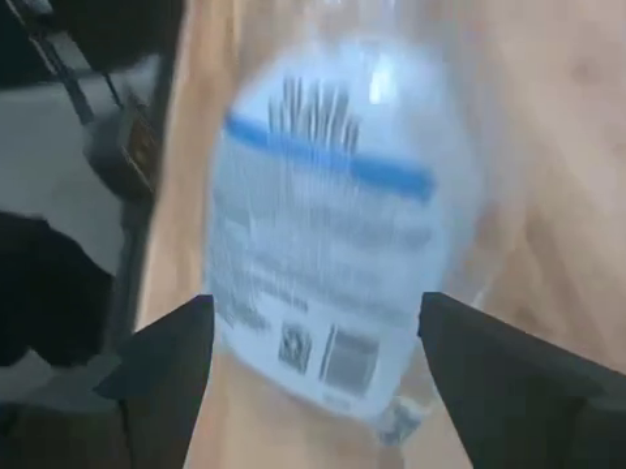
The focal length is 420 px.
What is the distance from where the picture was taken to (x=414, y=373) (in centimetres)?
21.2

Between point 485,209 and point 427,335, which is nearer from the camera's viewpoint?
point 427,335

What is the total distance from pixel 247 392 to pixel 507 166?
210 mm

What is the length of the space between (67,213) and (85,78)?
26.55 inches

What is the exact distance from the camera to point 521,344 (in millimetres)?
78

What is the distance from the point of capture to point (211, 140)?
12.89 inches

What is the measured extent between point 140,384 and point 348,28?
0.390 meters

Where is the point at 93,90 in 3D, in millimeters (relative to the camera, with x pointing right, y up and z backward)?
(-863, 566, -1592)

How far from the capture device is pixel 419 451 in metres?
0.197

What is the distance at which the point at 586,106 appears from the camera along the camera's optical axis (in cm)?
29.8

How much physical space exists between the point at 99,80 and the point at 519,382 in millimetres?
1893

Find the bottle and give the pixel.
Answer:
(322, 248)

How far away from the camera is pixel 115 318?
9.73 inches

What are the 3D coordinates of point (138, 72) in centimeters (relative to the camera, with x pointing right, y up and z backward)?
(-66.8, 62.2, -157.1)

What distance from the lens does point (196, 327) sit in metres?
0.084

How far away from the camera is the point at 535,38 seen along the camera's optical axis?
34.2cm

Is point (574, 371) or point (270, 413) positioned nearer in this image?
point (574, 371)

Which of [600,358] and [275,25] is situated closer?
[600,358]
